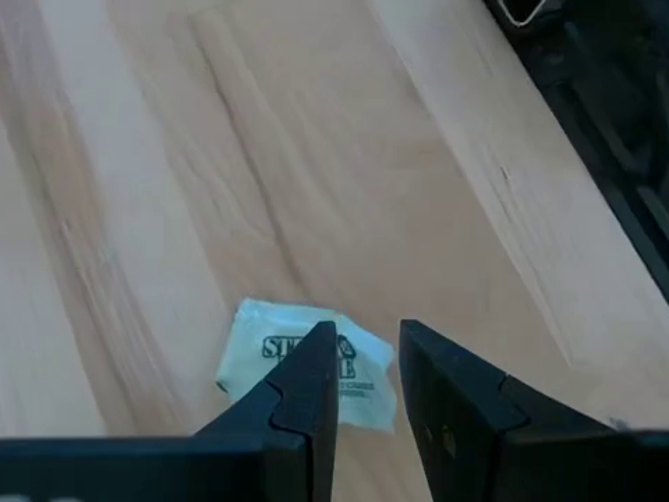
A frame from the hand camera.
Out of the spot at pixel (337, 63) and the crumpled pale green paper packet at (261, 332), which is closer in?
the crumpled pale green paper packet at (261, 332)
At what distance from the camera does the spot at pixel (482, 226) appear? No need to be exact. Spell it out.
one hundred sixty millimetres
Find the depth of the spot at pixel (89, 320). No need to be exact. Spell it out.
one hundred thirty-nine millimetres
How far is the spot at pixel (559, 113) from me, looking through this camera? No need to be exact. Spell it out.
one hundred seventy-three millimetres
The spot at pixel (636, 373) is how far from the camera? No need to be exact. Spell it out.
one hundred fifty-two millimetres
Compute the norm of the vector from the crumpled pale green paper packet at (261, 332) to the spot at pixel (636, 373). No need to be exact. Spell it out.
one hundred twenty-six millimetres
From the camera, how far is the spot at pixel (616, 45)? No need to be exact. Spell it out.
one hundred forty-seven millimetres
